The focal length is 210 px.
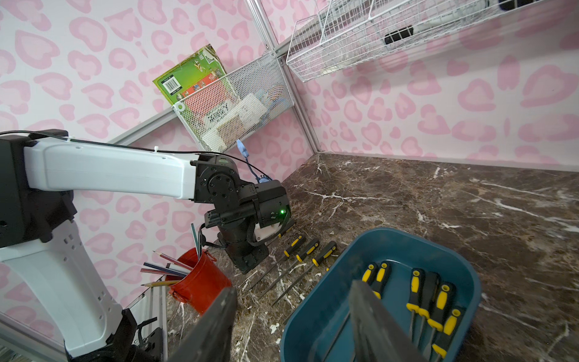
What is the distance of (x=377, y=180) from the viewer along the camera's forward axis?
1.832ft

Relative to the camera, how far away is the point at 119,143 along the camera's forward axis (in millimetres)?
557

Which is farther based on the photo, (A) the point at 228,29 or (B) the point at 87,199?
(A) the point at 228,29

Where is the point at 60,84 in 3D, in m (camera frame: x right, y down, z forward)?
(-0.569, -0.224, 0.505)

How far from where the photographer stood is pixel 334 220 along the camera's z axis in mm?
516

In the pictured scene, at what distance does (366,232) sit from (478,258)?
0.525 feet

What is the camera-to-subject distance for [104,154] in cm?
25.9

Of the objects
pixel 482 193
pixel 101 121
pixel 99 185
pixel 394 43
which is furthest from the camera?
pixel 101 121

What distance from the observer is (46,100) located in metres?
0.498

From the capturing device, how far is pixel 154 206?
651 millimetres

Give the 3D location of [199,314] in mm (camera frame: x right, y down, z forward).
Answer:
(-212, 294, 482)

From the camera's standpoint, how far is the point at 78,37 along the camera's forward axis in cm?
50.9

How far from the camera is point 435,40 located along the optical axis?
0.416 m

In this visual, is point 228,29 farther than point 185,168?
Yes

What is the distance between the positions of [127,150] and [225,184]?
133 mm

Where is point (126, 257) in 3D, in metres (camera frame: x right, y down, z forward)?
(-0.506, 0.221, 0.631)

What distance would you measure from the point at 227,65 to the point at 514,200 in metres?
0.795

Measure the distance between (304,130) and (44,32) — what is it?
766 millimetres

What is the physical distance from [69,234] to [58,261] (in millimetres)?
35

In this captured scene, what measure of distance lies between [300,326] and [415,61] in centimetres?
54.5

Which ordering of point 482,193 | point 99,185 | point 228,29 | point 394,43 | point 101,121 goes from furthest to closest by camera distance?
point 228,29, point 101,121, point 482,193, point 394,43, point 99,185

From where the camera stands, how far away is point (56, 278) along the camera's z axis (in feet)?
0.937

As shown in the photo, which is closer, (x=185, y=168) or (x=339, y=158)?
(x=185, y=168)
